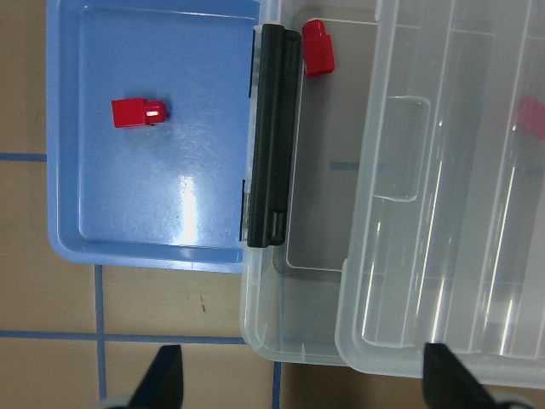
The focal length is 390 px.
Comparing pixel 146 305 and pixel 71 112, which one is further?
pixel 146 305

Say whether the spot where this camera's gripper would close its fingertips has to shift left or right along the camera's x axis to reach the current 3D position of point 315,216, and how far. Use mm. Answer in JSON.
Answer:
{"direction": "right", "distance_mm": 39}

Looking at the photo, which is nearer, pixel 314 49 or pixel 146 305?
pixel 314 49

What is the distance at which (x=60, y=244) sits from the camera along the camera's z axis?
0.481 meters

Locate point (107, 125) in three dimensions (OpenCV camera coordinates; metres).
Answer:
(-0.209, -0.098, 0.489)

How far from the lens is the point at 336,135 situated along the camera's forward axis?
49.1cm

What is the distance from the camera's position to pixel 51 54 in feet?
1.492

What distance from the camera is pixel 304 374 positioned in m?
0.538

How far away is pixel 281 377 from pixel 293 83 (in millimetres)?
398

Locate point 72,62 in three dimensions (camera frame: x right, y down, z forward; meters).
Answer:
(-0.244, -0.170, 0.472)

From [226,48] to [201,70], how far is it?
0.040 metres

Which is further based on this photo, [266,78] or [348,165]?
[348,165]

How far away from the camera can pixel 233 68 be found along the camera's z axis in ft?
1.575

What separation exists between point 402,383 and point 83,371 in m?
0.437

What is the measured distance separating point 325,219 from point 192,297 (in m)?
0.203

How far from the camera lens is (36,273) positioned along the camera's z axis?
516mm

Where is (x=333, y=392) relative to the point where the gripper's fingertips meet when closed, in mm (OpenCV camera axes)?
(67, 200, 381)

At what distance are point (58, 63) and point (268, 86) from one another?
293 millimetres

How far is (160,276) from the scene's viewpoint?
0.517 meters

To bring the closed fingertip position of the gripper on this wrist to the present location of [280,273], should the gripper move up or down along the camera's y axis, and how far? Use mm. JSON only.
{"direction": "down", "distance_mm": 33}

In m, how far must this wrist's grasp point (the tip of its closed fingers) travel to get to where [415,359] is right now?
0.237

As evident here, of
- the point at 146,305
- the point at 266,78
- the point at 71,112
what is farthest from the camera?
the point at 146,305

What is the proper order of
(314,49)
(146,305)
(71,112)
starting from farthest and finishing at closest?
(146,305) → (71,112) → (314,49)

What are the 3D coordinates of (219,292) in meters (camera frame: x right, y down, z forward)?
(-0.075, 0.117, 0.520)

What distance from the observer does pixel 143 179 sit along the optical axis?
0.498 m

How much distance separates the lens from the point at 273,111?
31.9 cm

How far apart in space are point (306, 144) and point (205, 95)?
138mm
